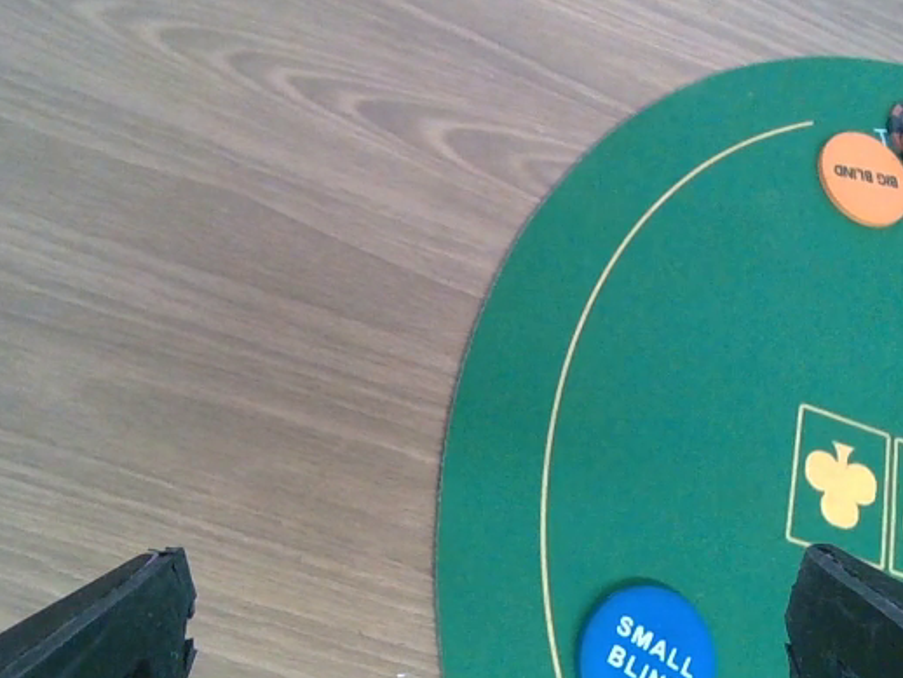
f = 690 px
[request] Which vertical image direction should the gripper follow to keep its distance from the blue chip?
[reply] up
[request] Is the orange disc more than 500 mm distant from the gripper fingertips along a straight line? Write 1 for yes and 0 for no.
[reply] 0
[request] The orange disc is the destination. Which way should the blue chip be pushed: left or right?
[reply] right
